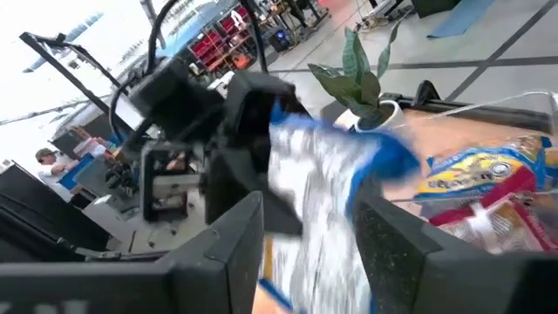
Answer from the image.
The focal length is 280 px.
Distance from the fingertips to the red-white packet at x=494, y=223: 22.4 centimeters.
